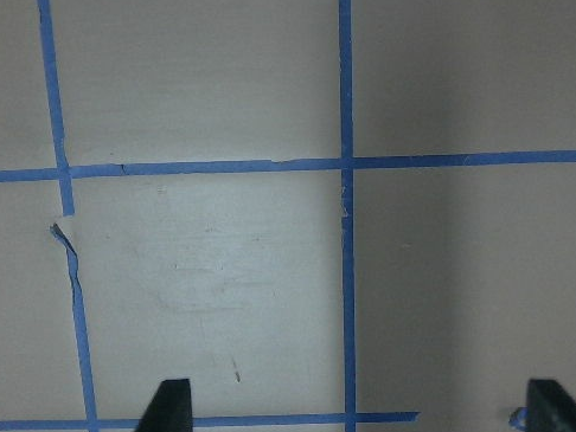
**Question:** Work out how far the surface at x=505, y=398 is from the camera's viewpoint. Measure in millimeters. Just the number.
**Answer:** 512

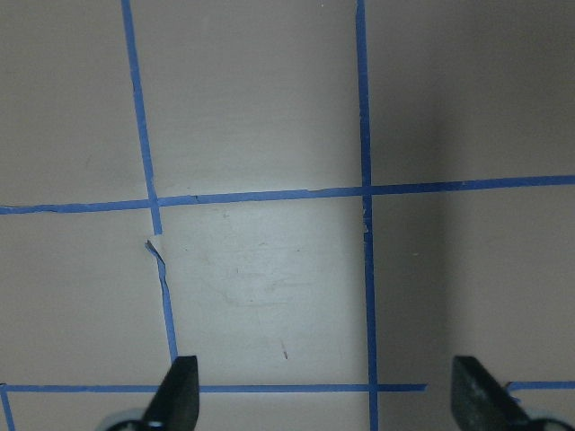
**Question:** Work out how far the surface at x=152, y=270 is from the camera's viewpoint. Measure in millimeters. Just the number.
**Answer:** 499

